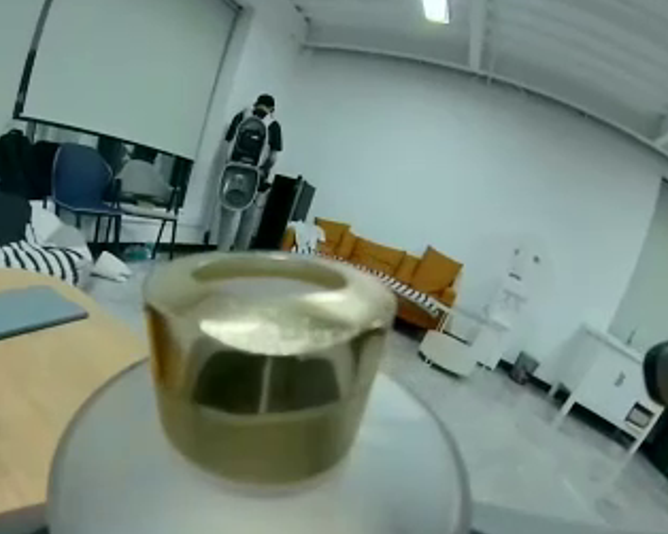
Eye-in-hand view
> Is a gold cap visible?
Yes.
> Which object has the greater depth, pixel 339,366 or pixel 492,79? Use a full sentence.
Of pixel 339,366 and pixel 492,79, the more distant from the viewpoint is pixel 492,79.
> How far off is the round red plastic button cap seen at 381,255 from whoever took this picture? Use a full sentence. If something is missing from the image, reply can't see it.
can't see it
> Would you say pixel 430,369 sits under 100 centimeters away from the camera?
No.
